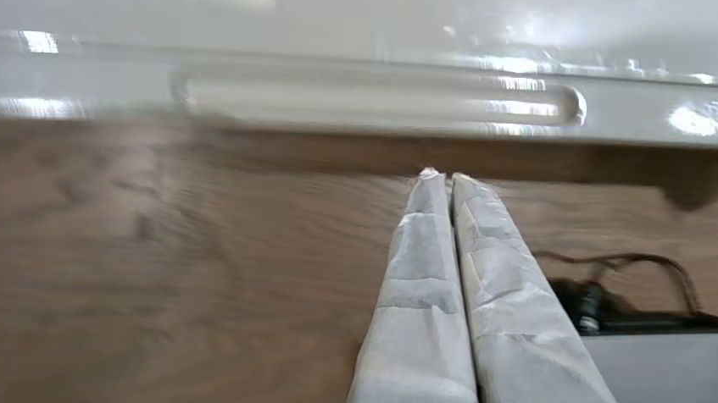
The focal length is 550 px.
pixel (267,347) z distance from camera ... 31.2 inches
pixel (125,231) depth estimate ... 30.6 inches
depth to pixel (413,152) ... 30.5 inches
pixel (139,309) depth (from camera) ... 30.9 inches
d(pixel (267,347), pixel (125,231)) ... 9.9 inches
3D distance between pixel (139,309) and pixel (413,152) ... 17.4 inches
